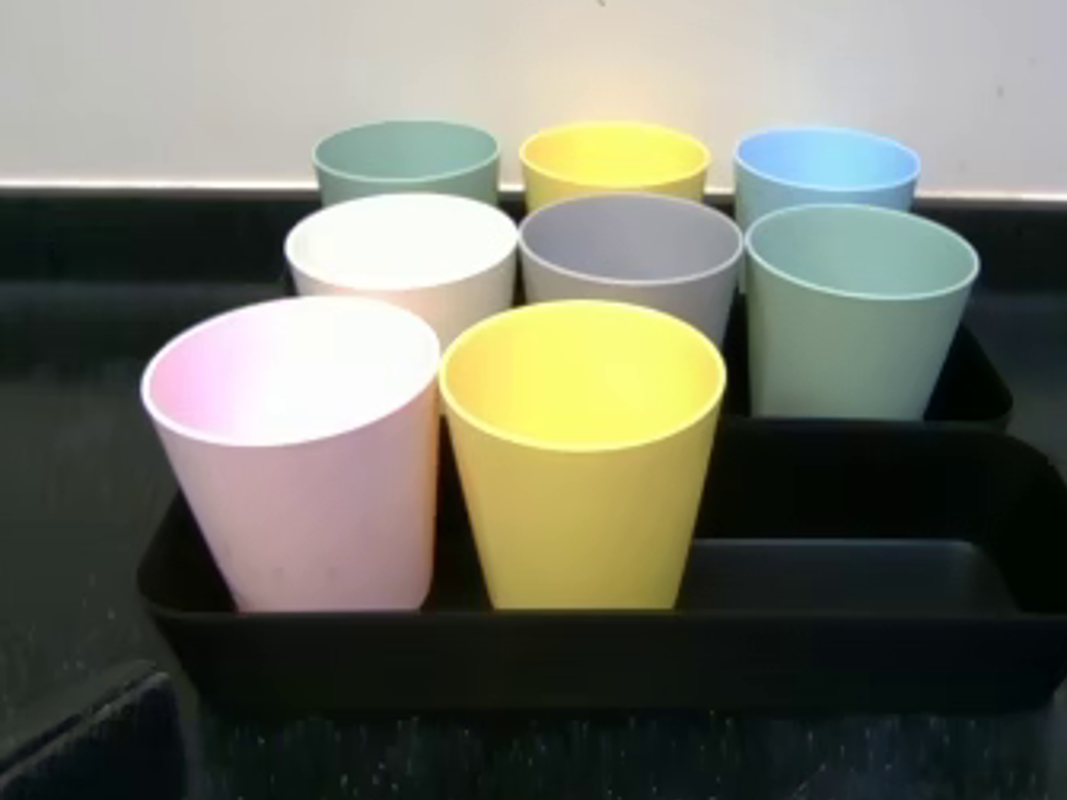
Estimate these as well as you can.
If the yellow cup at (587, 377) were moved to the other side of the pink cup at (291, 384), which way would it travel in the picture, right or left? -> Left
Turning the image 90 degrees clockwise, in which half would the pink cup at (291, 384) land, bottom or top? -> Top
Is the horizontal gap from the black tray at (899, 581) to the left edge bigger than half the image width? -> Yes
